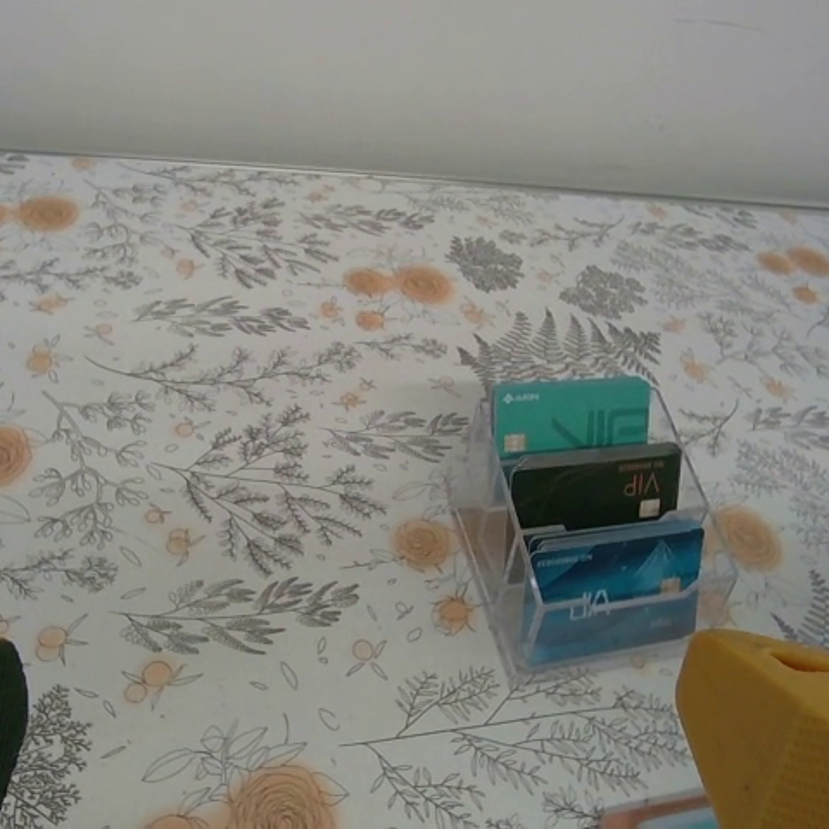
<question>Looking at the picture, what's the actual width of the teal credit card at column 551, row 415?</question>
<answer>3.3 centimetres.</answer>
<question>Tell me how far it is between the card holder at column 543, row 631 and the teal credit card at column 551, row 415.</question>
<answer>10.1 centimetres.</answer>
